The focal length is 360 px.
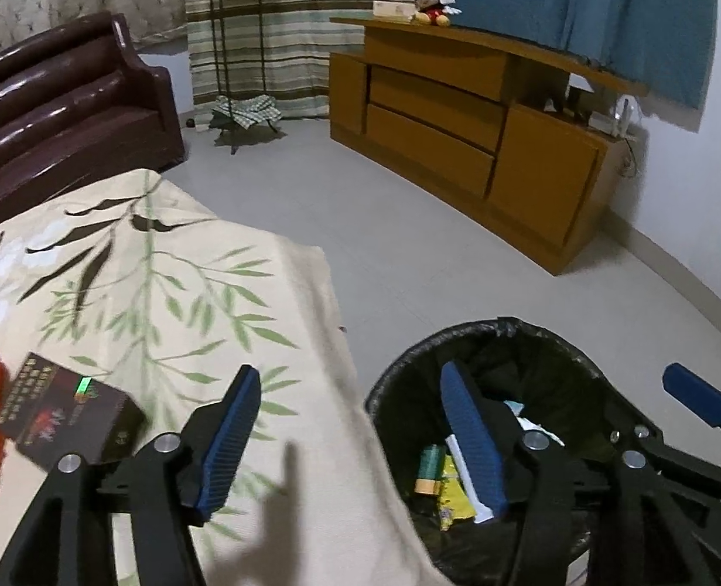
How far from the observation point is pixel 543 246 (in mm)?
1125

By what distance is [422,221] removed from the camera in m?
1.33

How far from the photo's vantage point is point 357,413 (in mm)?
187

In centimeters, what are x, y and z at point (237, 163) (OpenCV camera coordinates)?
(-61.8, -65.2, 165.5)

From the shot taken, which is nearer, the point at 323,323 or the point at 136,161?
the point at 323,323

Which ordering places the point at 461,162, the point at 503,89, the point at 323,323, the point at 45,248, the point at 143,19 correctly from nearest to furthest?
the point at 323,323 < the point at 45,248 < the point at 503,89 < the point at 461,162 < the point at 143,19

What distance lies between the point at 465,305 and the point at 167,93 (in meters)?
1.63

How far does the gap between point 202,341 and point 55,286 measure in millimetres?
159

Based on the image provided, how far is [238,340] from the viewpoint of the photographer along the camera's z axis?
18.6cm

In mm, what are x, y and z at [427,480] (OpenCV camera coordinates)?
(65, 179, 306)

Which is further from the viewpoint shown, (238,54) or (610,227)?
(238,54)

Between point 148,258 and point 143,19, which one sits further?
point 143,19

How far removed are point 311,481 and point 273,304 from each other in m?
0.11

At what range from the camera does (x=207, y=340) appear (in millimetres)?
187

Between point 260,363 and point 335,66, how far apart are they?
173.3 centimetres

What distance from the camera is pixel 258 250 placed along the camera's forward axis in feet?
0.80

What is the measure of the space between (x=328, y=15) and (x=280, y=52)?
35.3cm

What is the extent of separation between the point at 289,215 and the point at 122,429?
1.26 m

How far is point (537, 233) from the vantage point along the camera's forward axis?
44.14 inches

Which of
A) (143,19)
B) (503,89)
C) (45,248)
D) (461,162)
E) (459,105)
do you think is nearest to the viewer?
(45,248)

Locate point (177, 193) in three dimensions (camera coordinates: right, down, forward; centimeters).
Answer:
(-21.6, -11.6, 37.4)

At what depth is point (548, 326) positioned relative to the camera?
983 millimetres

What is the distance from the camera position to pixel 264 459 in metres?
0.14
